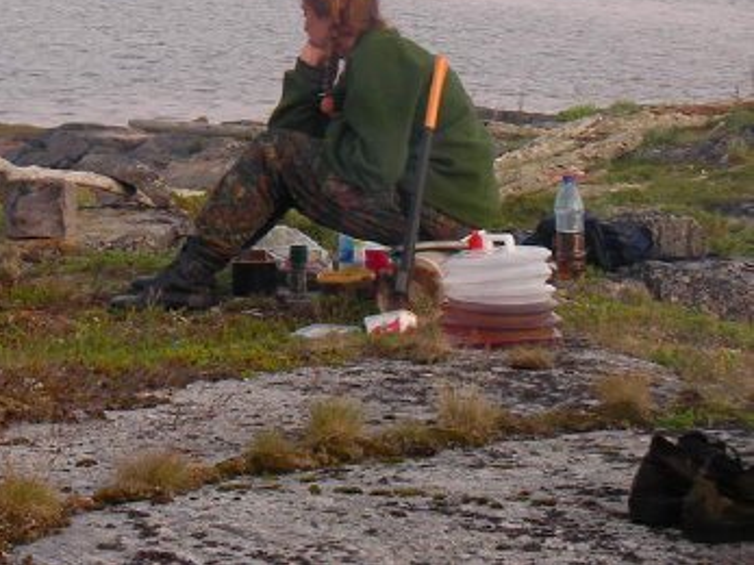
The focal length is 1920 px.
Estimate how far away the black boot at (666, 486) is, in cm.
560.5
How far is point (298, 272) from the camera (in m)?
9.383
